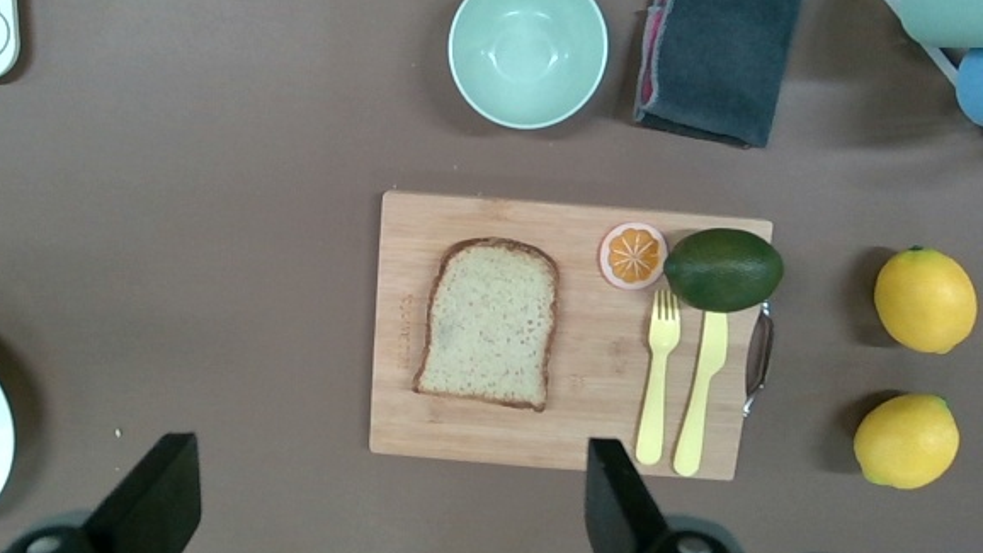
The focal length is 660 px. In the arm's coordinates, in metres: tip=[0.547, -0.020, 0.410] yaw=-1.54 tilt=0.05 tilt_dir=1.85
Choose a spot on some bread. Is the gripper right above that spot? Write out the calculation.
Bread: pixel (490, 337)
Where the gripper would land: (448, 224)
Gap right in the picture ≈ 0.036 m
Gap up in the picture ≈ -0.099 m
Picture right, in the arm's axes = (cos(yaw), sin(yaw)) = (cos(-1.54), sin(-1.54)) = (0.031, -1.000)
Picture up, in the arm's axes = (-sin(yaw), cos(yaw)) = (1.000, 0.031)
Move = gap right * picture right + gap up * picture up = 0.036 * (0.031, -1.000) + (-0.099) * (1.000, 0.031) = (-0.098, -0.039) m
Goal = tip + move = (0.547, -0.020) + (-0.098, -0.039) = (0.449, -0.059) m
Distance to move = sqrt((-0.098)^2 + (-0.039)^2) = 0.105 m
Lined up (within 0.02 m)? 0.105 >= 0.02, so no
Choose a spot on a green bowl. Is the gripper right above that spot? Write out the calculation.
Green bowl: pixel (528, 50)
Where the gripper would land: (448, 224)
Gap right in the picture ≈ 0.066 m
Gap up in the picture ≈ 0.143 m
Picture right, in the arm's axes = (cos(yaw), sin(yaw)) = (cos(-1.54), sin(-1.54)) = (0.031, -1.000)
Picture up, in the arm's axes = (-sin(yaw), cos(yaw)) = (1.000, 0.031)
Move = gap right * picture right + gap up * picture up = 0.066 * (0.031, -1.000) + 0.143 * (1.000, 0.031) = (0.145, -0.062) m
Goal = tip + move = (0.547, -0.020) + (0.145, -0.062) = (0.692, -0.082) m
Distance to move = sqrt(0.145^2 + (-0.062)^2) = 0.158 m
Lined up (within 0.02 m)? 0.158 >= 0.02, so no
